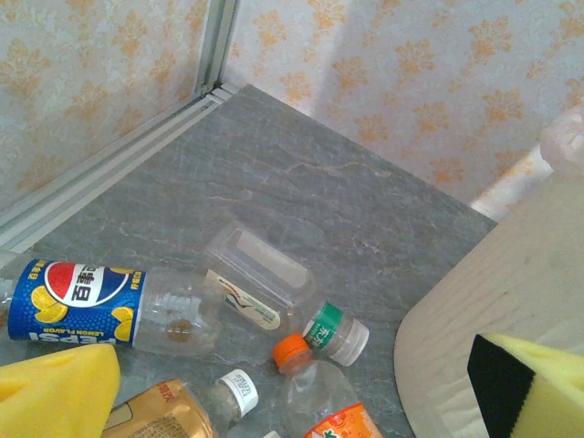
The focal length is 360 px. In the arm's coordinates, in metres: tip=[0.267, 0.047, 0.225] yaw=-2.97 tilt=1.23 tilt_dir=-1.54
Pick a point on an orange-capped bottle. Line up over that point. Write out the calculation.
Orange-capped bottle: pixel (323, 406)
Where the gripper would land: below the image
Error right in the image ~ 0.090 m
Error up in the image ~ 0.040 m
Image right, in the arm's axes = (cos(yaw), sin(yaw)) = (cos(-2.97), sin(-2.97)) = (-0.985, -0.171)
Image up, in the arm's axes = (-sin(yaw), cos(yaw)) = (0.171, -0.985)
Move = error right * image right + error up * image up = 0.090 * (-0.985, -0.171) + 0.040 * (0.171, -0.985) = (-0.082, -0.055) m
Goal = tip + move = (0.267, 0.047) + (-0.082, -0.055) = (0.185, -0.008) m
Distance to move = sqrt((-0.082)**2 + (-0.055)**2) = 0.099 m
Lined up already (within 0.02 m)? 0.099 >= 0.02, so no
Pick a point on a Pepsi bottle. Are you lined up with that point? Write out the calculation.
Pepsi bottle: pixel (161, 309)
Where the gripper would land: below the image
Error right in the image ~ -0.037 m
Error up in the image ~ 0.091 m
Image right, in the arm's axes = (cos(yaw), sin(yaw)) = (cos(-2.97), sin(-2.97)) = (-0.985, -0.171)
Image up, in the arm's axes = (-sin(yaw), cos(yaw)) = (0.171, -0.985)
Move = error right * image right + error up * image up = -0.037 * (-0.985, -0.171) + 0.091 * (0.171, -0.985) = (0.052, -0.083) m
Goal = tip + move = (0.267, 0.047) + (0.052, -0.083) = (0.319, -0.036) m
Distance to move = sqrt(0.052**2 + (-0.083)**2) = 0.098 m
Lined up (within 0.02 m)? 0.098 >= 0.02, so no
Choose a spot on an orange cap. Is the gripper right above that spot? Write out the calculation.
Orange cap: pixel (290, 346)
Where the gripper would land: below the image
Error right in the image ~ 0.071 m
Error up in the image ~ 0.090 m
Image right, in the arm's axes = (cos(yaw), sin(yaw)) = (cos(-2.97), sin(-2.97)) = (-0.985, -0.171)
Image up, in the arm's axes = (-sin(yaw), cos(yaw)) = (0.171, -0.985)
Move = error right * image right + error up * image up = 0.071 * (-0.985, -0.171) + 0.090 * (0.171, -0.985) = (-0.055, -0.101) m
Goal = tip + move = (0.267, 0.047) + (-0.055, -0.101) = (0.212, -0.054) m
Distance to move = sqrt((-0.055)**2 + (-0.101)**2) = 0.115 m
Lined up (within 0.02 m)? 0.115 >= 0.02, so no
